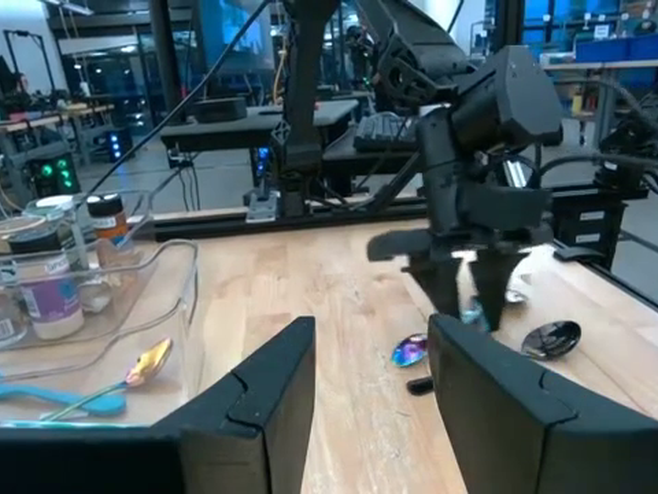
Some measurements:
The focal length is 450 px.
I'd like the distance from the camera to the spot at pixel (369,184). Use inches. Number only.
39.6

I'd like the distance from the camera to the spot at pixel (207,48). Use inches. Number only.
40.4

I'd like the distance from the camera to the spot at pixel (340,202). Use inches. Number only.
32.4

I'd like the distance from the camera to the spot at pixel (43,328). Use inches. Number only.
18.1

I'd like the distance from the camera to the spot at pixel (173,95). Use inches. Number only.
44.5

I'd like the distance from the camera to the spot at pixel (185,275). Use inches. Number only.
24.1

